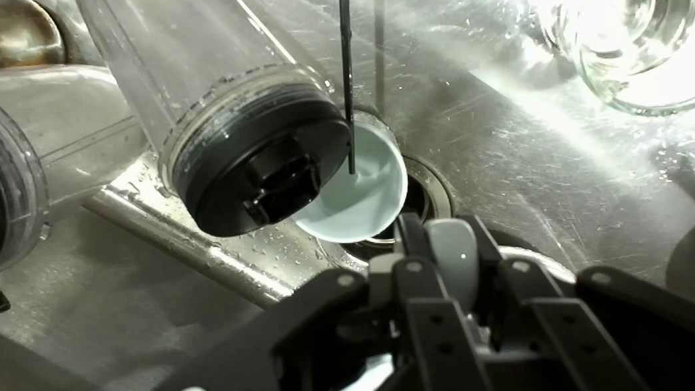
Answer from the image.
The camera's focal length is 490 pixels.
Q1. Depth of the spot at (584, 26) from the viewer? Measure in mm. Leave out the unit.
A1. 314

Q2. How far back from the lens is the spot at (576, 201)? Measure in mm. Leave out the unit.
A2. 382

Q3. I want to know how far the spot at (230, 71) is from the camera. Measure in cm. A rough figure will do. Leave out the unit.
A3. 24

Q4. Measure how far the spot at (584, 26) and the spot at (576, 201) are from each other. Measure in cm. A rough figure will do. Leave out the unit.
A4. 14

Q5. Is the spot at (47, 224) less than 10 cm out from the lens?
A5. No.

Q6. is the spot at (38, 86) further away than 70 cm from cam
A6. No.

